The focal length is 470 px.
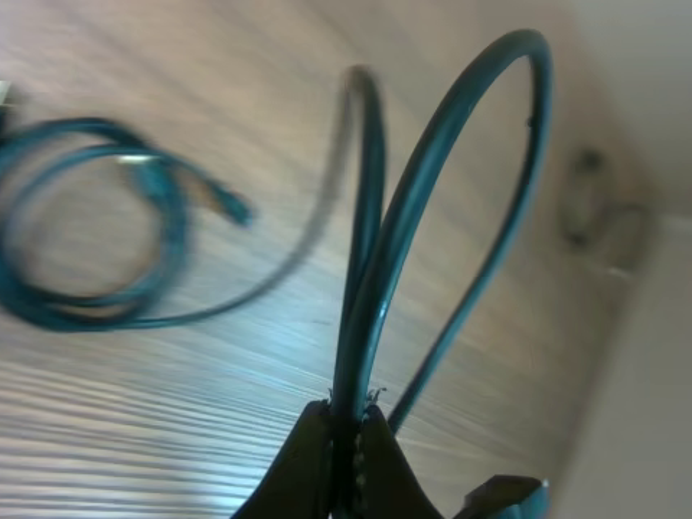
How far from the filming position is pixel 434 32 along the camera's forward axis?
403mm

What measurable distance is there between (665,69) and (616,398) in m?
0.551

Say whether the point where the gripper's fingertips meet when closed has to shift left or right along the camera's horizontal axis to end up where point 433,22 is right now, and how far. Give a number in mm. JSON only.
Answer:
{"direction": "right", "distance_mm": 76}

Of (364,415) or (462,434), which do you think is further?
(462,434)

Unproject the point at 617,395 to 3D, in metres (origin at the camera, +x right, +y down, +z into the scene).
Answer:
(0.481, 0.241, 0.820)

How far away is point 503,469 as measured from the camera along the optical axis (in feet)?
2.109

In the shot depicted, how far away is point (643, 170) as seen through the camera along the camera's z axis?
75.7 cm

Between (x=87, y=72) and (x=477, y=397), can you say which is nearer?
(x=87, y=72)

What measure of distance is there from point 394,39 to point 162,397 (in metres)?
0.321

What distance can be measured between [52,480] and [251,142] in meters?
0.242

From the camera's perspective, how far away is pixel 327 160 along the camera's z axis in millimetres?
358

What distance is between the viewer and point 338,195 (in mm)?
370

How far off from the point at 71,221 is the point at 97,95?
0.070m

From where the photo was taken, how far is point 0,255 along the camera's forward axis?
0.780ft

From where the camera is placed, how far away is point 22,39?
0.227m

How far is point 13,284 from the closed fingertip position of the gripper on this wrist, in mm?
229

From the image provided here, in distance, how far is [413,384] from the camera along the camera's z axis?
0.473 m

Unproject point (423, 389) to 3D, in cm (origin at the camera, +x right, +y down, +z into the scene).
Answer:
(8.1, 13.7, 49.0)

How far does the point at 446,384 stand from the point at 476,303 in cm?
9.5

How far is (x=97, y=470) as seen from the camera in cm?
29.0

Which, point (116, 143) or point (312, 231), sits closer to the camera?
point (116, 143)

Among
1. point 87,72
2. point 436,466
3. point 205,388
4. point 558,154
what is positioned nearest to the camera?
point 87,72

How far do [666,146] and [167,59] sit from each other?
712mm

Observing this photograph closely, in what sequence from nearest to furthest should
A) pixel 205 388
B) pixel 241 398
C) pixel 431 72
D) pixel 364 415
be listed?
pixel 364 415, pixel 205 388, pixel 241 398, pixel 431 72

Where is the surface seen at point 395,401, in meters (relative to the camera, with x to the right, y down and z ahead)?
(0.049, 0.141, 0.465)

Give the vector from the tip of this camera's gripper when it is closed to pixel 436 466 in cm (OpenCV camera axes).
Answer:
(10.4, 20.3, 43.8)

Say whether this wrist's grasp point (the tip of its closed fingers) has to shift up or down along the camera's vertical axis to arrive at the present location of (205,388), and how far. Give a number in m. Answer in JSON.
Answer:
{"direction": "down", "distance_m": 0.057}
